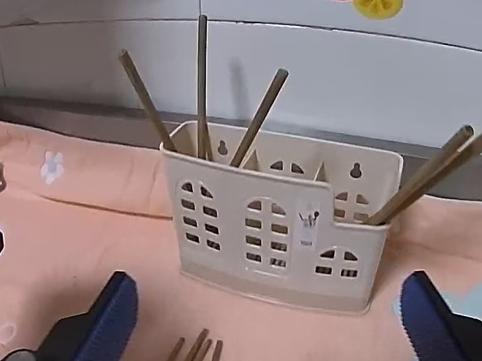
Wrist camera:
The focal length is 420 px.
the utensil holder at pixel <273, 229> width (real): 18.5 centimetres
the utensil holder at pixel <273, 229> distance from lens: 33.7 centimetres
